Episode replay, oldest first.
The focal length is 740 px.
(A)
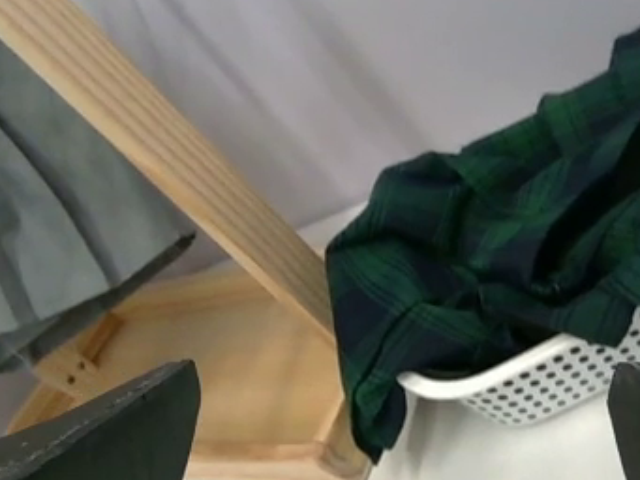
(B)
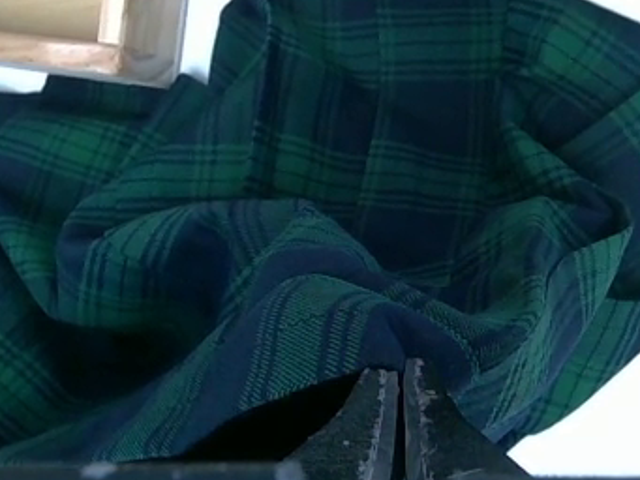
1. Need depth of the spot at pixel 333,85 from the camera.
Somewhere near 38.6cm.
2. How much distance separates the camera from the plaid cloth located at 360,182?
Around 37.0cm.
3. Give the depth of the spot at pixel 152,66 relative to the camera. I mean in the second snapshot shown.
41.1cm.
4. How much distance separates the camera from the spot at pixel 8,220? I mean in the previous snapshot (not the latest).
Approximately 64.0cm.
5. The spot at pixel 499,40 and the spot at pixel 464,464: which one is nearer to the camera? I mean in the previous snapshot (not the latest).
That's the spot at pixel 464,464.
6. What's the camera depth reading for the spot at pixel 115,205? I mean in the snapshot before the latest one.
The depth is 65.0cm.
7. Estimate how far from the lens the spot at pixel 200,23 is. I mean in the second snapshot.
44.5cm, roughly.
